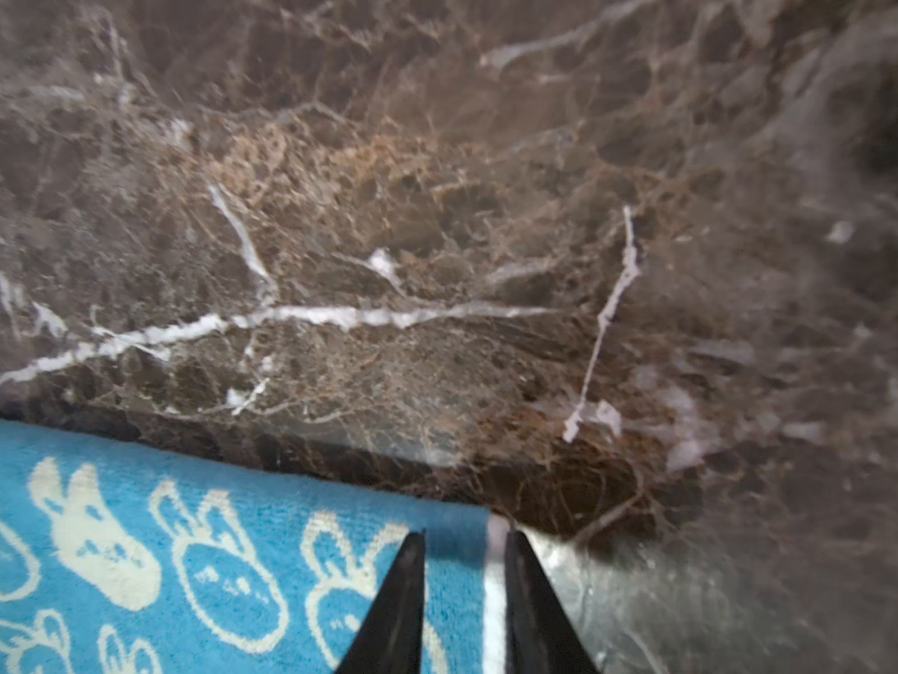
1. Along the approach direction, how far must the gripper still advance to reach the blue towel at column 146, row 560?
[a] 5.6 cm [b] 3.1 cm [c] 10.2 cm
[b] 3.1 cm
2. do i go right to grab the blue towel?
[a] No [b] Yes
[a] No
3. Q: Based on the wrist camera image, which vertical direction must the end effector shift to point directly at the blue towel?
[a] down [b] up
[a] down
